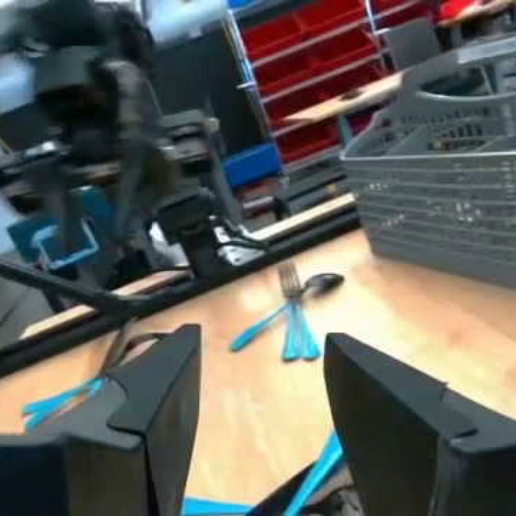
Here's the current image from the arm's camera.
**Question:** If you stood in front of the camera looking at it, would the basket at (515, 184) be on your right?
**Answer:** no

**Question:** Is the right half of the image free of the basket at (515, 184)?
**Answer:** no

